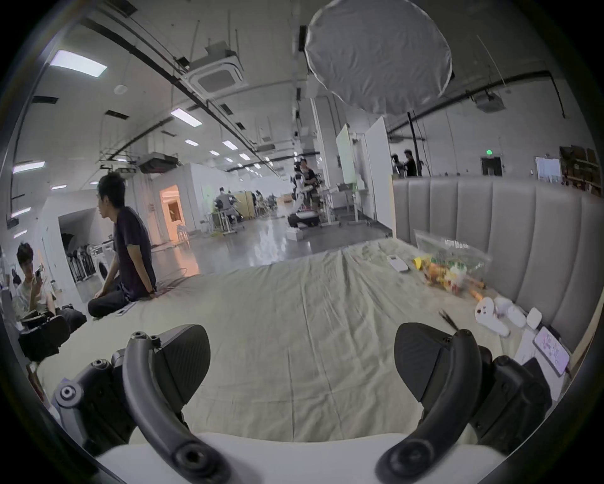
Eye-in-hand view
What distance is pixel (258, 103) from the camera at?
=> I'd say 521cm.
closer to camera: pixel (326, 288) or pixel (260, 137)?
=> Going with pixel (326, 288).
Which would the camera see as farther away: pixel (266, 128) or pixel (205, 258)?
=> My answer is pixel (266, 128).
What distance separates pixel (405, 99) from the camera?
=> 71cm or so.
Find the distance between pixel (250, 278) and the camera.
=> The depth is 83cm.
